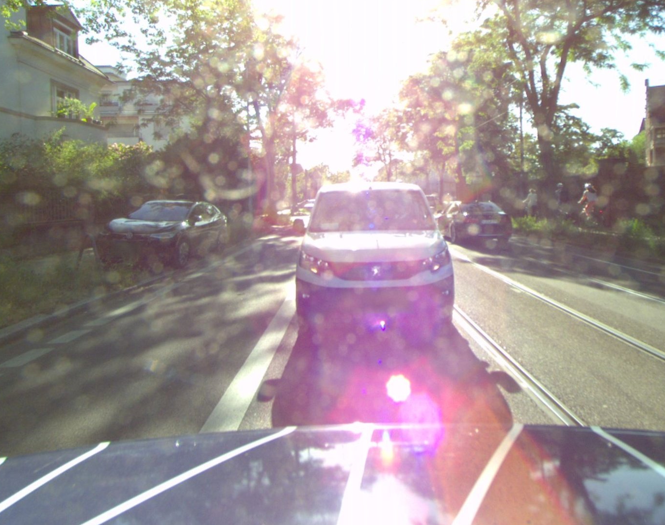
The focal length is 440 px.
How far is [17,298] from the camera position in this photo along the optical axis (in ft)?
22.5

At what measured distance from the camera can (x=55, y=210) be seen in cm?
1362

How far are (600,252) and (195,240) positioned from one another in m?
10.6

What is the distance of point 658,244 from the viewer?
9.13m

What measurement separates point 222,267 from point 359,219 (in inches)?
235

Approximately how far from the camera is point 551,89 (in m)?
13.1

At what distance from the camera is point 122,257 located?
33.2 ft

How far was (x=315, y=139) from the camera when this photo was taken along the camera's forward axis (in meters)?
39.9

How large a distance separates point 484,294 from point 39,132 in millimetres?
19951

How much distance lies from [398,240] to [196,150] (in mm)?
24375

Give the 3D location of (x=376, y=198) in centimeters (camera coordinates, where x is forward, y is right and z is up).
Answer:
(594, 63, 89)

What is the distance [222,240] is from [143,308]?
6.11 m

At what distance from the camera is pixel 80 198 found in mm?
14056

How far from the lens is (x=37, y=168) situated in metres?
12.0

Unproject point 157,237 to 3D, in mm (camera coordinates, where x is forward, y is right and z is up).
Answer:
(10176, -3810, 614)

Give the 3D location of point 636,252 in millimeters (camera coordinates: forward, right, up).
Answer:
(10252, 7474, 254)

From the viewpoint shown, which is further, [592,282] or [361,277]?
[592,282]

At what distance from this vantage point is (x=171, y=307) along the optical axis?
7686mm

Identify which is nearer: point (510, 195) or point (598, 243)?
point (598, 243)

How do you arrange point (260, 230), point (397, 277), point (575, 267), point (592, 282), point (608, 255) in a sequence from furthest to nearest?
1. point (260, 230)
2. point (608, 255)
3. point (575, 267)
4. point (592, 282)
5. point (397, 277)

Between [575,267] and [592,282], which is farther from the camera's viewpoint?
[575,267]

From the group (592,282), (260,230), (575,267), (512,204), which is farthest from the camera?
(512,204)

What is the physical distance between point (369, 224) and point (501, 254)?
25.6 feet
